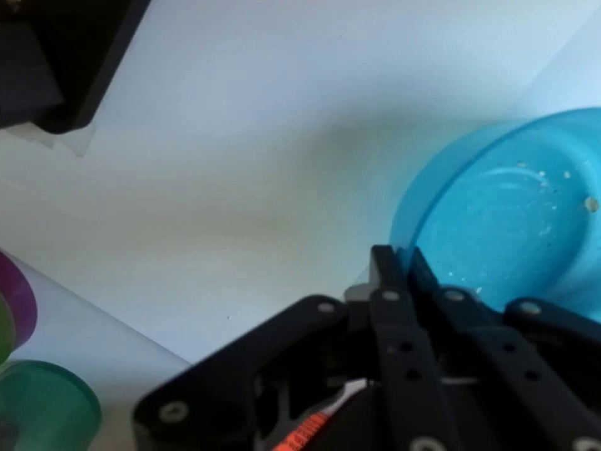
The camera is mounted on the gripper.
range offset the point at (385, 166) behind the point at (455, 429) ... 13 cm
the translucent blue cup at (509, 232) z distance from camera ... 20 cm
z offset the point at (188, 314) from the point at (299, 101) ... 5 cm
distance from camera to the point at (456, 242) ... 20 cm
